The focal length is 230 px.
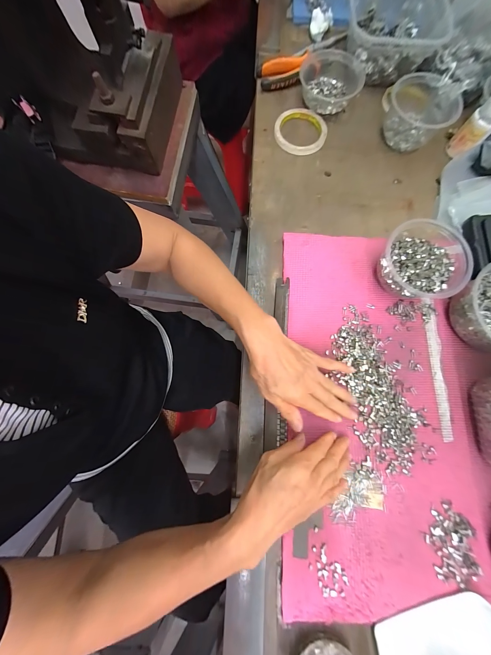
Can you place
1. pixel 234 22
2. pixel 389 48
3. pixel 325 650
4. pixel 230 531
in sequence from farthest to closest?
pixel 234 22, pixel 389 48, pixel 325 650, pixel 230 531

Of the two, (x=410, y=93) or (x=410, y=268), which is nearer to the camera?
(x=410, y=268)

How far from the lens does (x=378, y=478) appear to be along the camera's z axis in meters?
0.310

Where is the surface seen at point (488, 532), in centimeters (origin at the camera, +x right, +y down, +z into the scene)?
(31.7, 26.8, 29.8)

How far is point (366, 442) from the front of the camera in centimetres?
31.9

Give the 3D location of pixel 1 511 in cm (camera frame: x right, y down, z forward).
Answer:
(-20.4, 15.4, 19.1)

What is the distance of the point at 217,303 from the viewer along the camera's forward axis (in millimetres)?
301

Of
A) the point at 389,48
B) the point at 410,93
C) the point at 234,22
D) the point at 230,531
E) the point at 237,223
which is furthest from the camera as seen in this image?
the point at 237,223

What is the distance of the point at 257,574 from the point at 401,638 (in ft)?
0.619

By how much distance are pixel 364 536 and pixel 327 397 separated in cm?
18.5

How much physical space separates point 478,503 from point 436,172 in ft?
1.754

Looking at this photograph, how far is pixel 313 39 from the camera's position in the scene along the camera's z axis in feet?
1.544

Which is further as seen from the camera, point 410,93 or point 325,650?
point 410,93

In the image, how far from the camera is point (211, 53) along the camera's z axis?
653mm

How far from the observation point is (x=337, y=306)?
0.360 metres

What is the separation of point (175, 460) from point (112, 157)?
0.640m

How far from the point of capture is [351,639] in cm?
27.4

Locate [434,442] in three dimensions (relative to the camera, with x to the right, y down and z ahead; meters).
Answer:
(0.265, 0.161, 0.320)

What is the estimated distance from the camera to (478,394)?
1.030 feet

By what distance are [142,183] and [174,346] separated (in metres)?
0.337

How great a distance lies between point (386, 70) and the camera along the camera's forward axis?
0.428 metres

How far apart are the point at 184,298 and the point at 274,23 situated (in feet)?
2.533

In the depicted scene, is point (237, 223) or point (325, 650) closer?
point (325, 650)
